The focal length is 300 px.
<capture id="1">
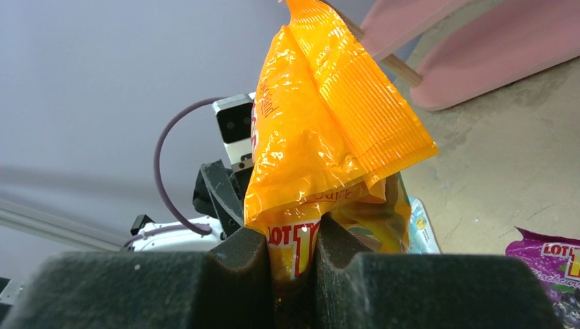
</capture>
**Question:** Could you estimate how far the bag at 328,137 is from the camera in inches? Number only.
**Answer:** 4.1

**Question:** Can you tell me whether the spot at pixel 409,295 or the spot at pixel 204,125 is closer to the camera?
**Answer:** spot at pixel 409,295

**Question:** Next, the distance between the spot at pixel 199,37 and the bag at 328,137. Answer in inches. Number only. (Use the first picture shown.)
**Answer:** 25.4

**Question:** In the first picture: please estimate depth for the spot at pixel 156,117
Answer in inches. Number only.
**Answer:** 27.0

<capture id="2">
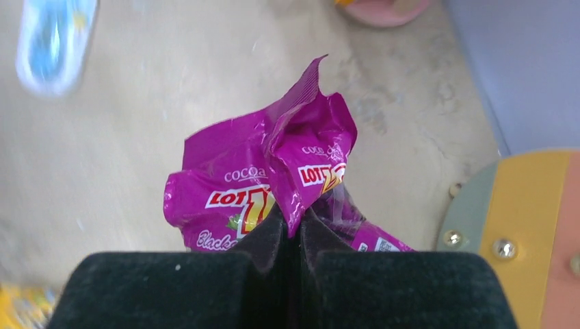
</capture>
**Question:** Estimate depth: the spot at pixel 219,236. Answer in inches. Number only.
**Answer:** 5.9

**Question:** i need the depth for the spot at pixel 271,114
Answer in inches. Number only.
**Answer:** 6.1

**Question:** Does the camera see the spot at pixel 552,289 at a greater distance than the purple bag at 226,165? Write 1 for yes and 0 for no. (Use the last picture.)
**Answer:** 1

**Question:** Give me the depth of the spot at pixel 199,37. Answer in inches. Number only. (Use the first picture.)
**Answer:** 25.4

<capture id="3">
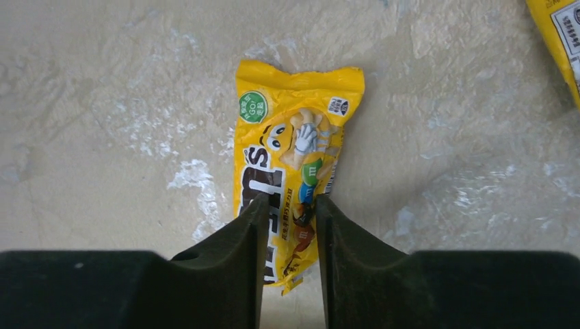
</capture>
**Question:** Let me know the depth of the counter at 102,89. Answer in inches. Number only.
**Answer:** 7.3

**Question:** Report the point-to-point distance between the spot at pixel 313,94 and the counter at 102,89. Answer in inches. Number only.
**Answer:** 5.5

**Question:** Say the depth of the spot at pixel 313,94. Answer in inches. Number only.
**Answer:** 5.2

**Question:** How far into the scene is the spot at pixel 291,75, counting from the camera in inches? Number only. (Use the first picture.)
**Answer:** 4.8

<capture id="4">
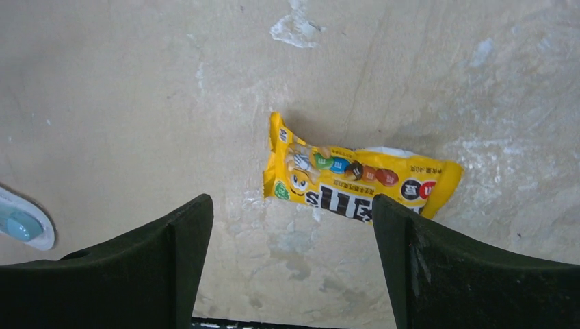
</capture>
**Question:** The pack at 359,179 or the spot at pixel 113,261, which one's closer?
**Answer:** spot at pixel 113,261

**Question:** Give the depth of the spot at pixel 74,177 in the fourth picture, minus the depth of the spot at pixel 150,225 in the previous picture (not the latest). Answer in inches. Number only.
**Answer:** 4.3

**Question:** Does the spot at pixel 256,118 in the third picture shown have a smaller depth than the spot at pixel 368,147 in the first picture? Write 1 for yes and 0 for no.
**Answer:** 0

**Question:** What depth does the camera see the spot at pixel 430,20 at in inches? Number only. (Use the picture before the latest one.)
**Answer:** 5.2

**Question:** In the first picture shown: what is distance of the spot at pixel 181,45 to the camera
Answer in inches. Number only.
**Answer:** 25.3

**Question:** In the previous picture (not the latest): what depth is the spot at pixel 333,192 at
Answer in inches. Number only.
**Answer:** 6.3

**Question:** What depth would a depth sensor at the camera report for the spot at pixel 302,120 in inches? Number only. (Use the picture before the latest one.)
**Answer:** 5.2

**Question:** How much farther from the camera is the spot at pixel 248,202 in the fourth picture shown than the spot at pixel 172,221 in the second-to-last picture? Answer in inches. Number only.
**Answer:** 2.2

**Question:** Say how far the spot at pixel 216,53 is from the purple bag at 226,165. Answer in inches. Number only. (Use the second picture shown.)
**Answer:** 12.5

